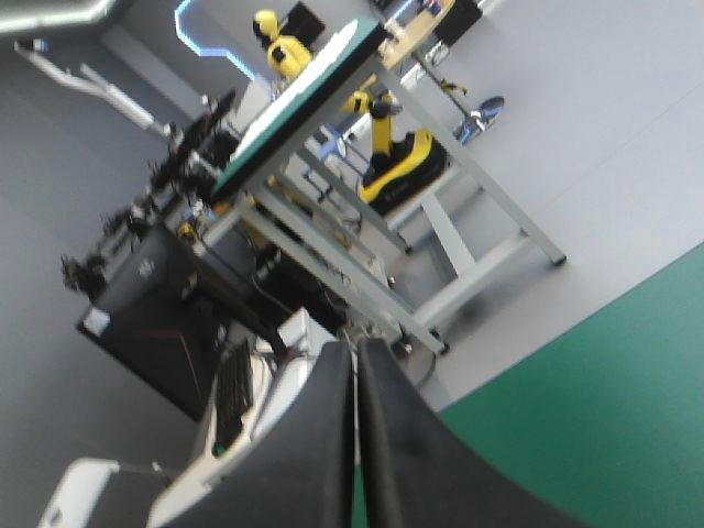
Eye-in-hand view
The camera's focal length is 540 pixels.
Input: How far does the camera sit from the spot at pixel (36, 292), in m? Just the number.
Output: 2.760
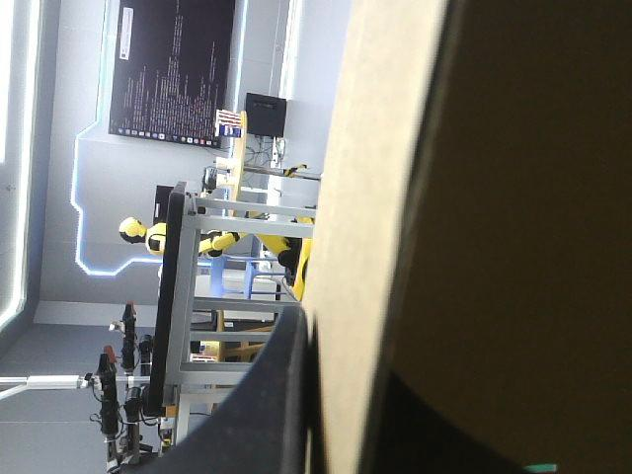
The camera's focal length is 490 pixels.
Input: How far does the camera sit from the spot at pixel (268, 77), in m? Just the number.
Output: 6.548
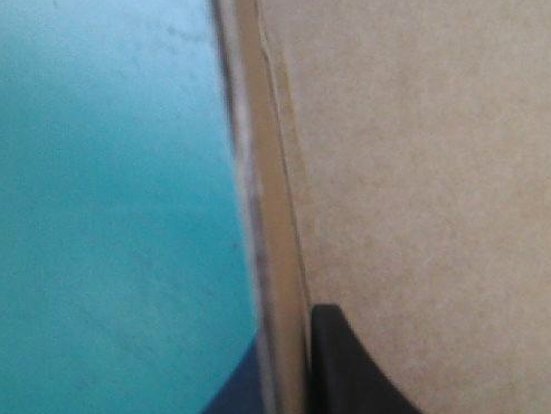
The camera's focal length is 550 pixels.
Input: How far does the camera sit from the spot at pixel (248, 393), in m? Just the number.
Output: 0.083
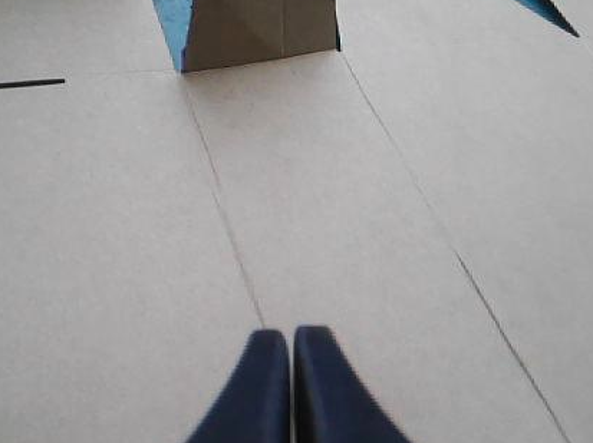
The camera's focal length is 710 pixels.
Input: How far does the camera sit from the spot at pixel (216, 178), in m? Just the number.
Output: 0.357
